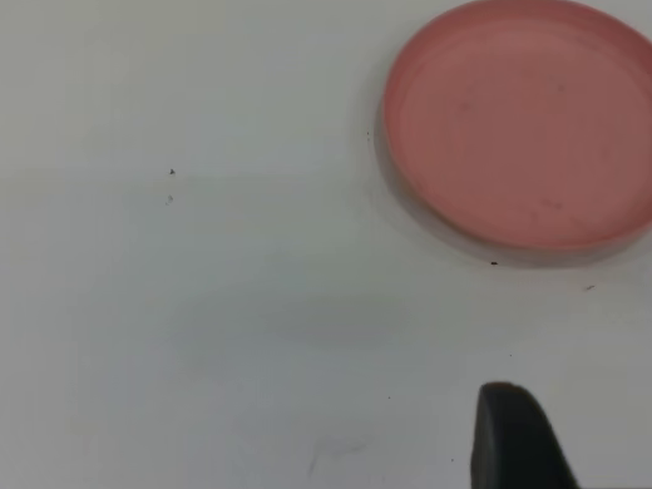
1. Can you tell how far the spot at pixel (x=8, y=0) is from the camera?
56.8 centimetres
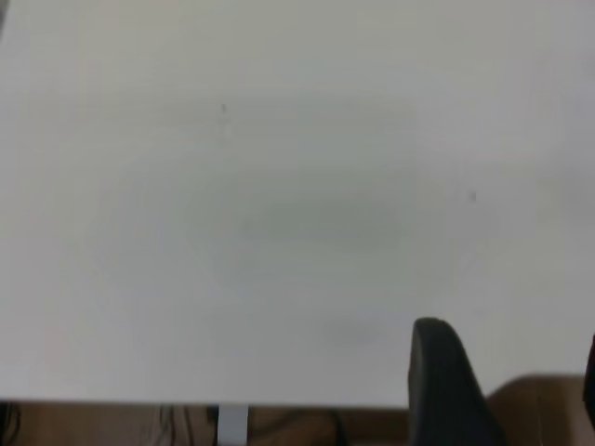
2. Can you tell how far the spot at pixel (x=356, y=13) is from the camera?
51.3 centimetres
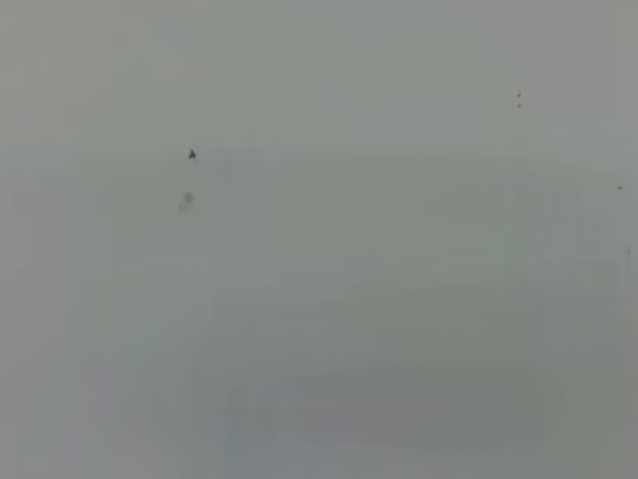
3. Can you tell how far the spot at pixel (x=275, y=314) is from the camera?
47.0 centimetres
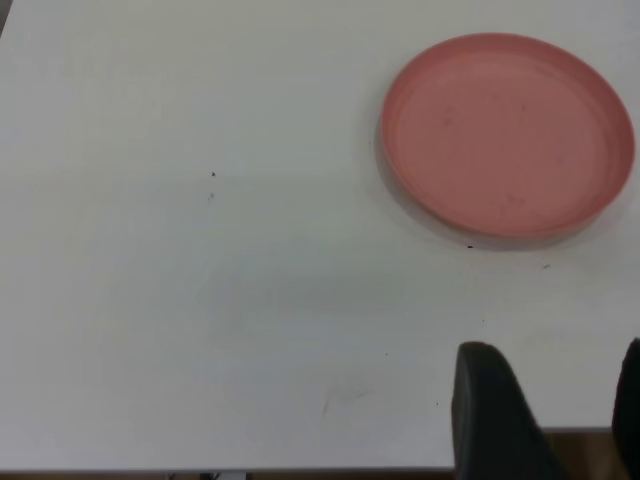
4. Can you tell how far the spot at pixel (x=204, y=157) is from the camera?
50.6 centimetres
